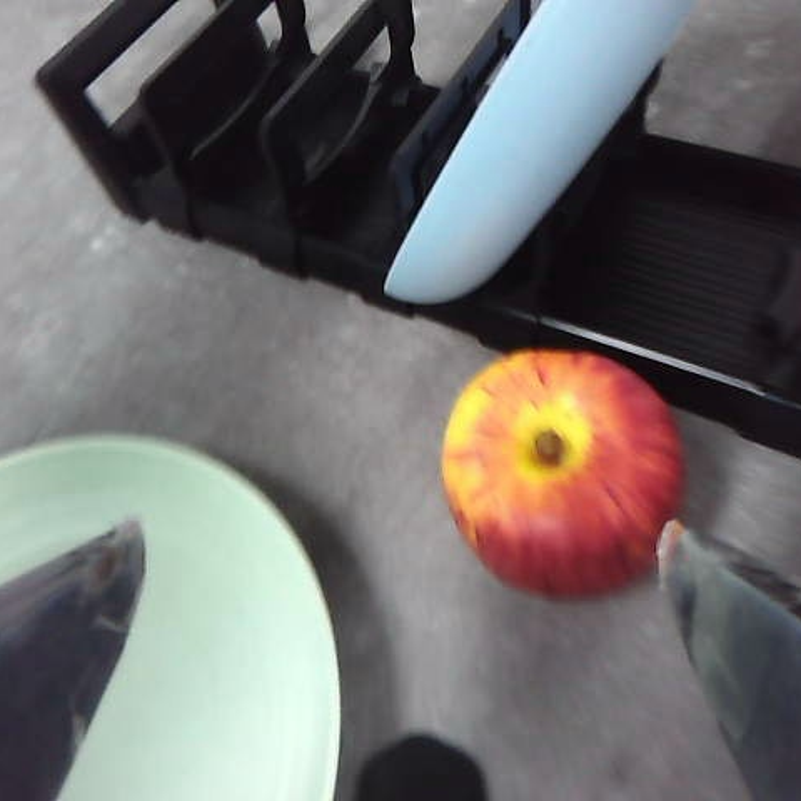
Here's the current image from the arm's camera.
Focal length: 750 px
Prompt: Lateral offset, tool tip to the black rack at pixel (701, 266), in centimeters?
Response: right by 11.5 cm

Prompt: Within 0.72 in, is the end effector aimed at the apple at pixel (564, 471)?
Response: no

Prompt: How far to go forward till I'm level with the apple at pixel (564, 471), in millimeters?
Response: roughly 63 mm

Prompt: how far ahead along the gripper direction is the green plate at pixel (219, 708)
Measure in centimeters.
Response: roughly 7.4 cm

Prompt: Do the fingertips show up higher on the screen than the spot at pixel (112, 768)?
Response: yes

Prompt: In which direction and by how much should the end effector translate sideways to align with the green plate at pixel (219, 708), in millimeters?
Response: left by 60 mm

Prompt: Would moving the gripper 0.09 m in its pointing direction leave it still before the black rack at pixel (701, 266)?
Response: yes

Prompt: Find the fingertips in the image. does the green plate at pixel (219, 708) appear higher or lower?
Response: lower

